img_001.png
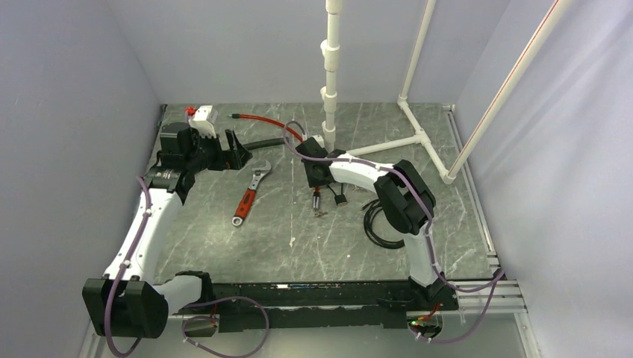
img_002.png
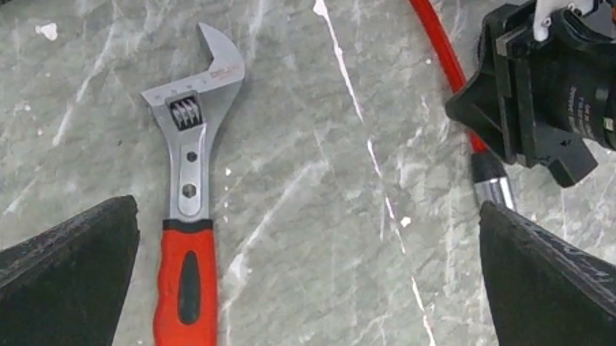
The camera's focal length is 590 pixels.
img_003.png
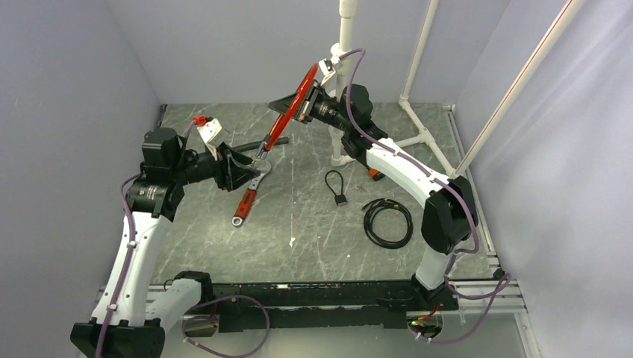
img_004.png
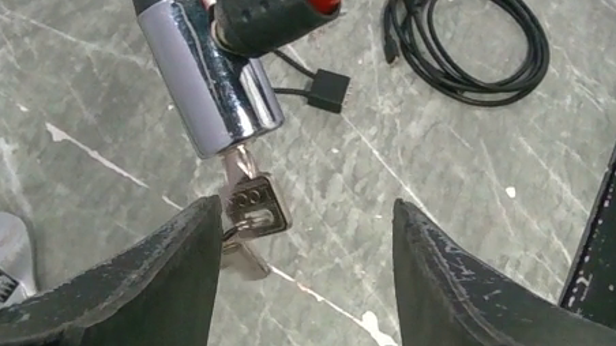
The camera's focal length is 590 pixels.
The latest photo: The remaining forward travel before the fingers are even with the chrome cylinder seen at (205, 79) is 19 mm.
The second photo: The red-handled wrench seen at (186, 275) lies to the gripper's left.
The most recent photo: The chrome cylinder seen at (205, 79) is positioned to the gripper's left.
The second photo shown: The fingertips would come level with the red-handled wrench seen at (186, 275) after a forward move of 73 mm.
